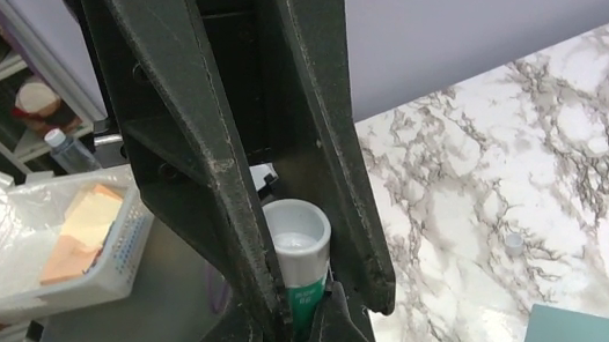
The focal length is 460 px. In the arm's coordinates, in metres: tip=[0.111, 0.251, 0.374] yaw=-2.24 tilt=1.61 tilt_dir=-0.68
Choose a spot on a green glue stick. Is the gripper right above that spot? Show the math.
Green glue stick: at (300, 227)
Spot straight below the gripper: (296, 288)
Offset right in the picture: about 0.018 m
Offset up in the picture: about -0.013 m, after correcting for the viewing angle (in raw pixels, the point is above the landing spot)
Picture right, in the arm's axes = (cos(yaw), sin(yaw)) = (cos(-2.24), sin(-2.24)) = (-0.620, -0.784)
Picture up, in the arm's axes = (-sin(yaw), cos(yaw)) = (0.784, -0.620)
Move = offset right * picture right + offset up * picture up = 0.018 * (-0.620, -0.784) + (-0.013) * (0.784, -0.620) = (-0.021, -0.006) m
Goal = tip + move = (0.111, 0.251) + (-0.021, -0.006) = (0.090, 0.245) m
Distance to move = sqrt((-0.021)^2 + (-0.006)^2) = 0.022 m
Lined up (within 0.02 m)? 0.022 >= 0.02, so no
